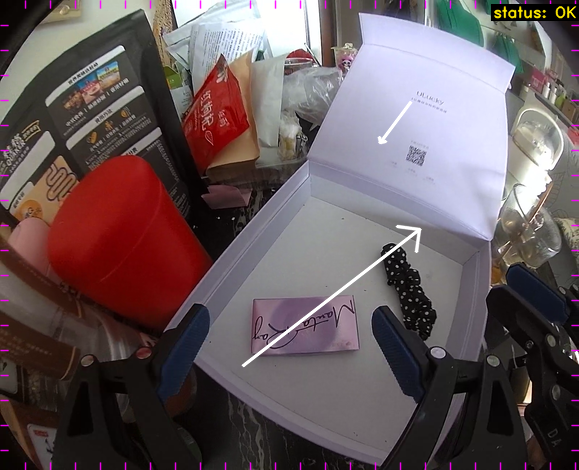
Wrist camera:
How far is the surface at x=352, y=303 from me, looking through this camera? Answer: 0.183 m.
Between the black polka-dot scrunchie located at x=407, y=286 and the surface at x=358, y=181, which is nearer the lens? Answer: The black polka-dot scrunchie located at x=407, y=286.
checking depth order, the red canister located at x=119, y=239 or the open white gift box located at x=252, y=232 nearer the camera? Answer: The red canister.
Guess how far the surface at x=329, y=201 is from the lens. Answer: 0.262 m.
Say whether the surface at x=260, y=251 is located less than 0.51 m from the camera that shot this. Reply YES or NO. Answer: YES.
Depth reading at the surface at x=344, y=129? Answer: 0.217 m.
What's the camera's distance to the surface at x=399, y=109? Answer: 0.194 m.
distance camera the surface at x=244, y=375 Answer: 0.169 m.
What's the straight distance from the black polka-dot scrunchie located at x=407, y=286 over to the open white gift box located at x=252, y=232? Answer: 0.152 m.
